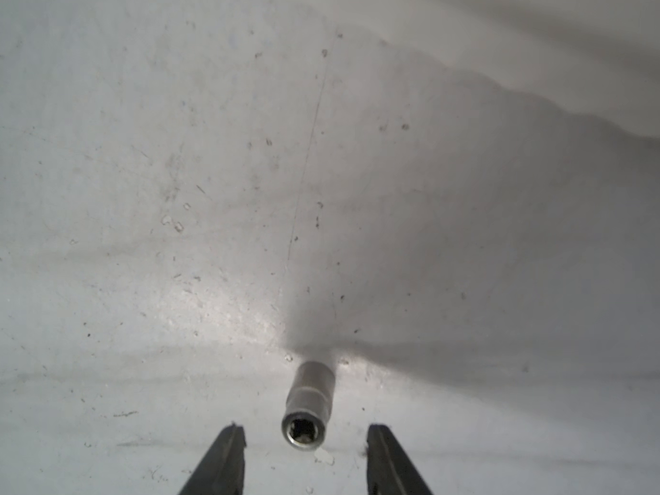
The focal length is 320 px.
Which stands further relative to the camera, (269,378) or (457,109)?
(269,378)

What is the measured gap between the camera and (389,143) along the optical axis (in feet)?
0.330

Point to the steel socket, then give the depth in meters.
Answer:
(308,410), 0.098 meters

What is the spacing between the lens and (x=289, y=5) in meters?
0.095

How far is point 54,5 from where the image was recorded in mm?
101

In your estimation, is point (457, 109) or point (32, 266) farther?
point (32, 266)

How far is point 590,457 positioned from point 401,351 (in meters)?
0.072

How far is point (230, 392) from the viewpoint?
12.7 cm

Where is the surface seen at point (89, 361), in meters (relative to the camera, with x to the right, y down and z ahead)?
(-0.104, 0.046, 0.130)

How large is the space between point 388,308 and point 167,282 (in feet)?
0.270

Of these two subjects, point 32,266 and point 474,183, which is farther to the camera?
point 32,266

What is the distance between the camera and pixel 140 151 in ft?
0.355

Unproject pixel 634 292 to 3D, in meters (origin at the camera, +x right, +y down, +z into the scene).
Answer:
(0.090, 0.013, 0.103)

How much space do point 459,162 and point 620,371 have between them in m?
0.081

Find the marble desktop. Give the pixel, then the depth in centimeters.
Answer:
(56, 222), 11.8 centimeters

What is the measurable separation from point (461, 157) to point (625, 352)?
0.254ft

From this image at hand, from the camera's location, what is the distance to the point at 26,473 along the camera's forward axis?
151 millimetres

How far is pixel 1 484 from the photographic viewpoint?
6.12 inches

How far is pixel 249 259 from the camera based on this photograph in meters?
0.113
